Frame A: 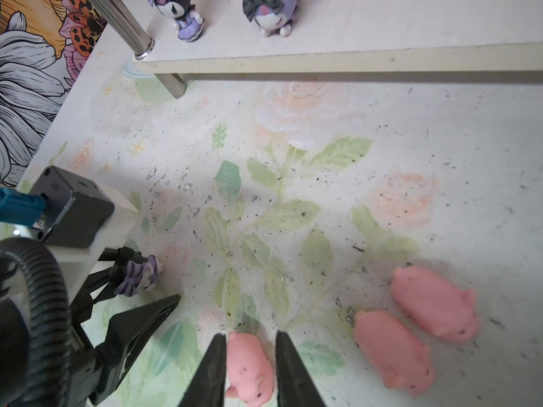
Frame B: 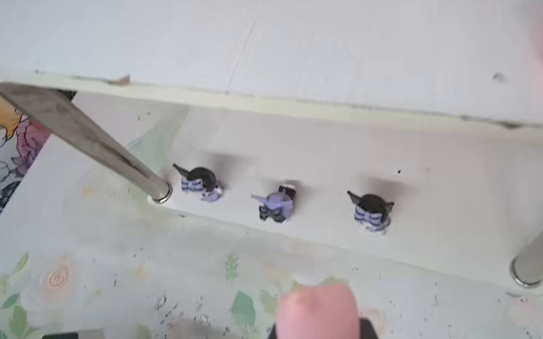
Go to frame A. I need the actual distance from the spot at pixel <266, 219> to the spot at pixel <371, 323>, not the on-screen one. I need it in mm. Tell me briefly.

Best guess: 113 mm.

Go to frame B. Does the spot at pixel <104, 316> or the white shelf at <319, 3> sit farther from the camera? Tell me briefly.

That would be the spot at pixel <104, 316>.

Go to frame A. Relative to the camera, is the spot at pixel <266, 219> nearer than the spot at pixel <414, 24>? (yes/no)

no

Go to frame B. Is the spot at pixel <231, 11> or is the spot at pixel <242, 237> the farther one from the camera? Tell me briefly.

The spot at pixel <242, 237> is the farther one.

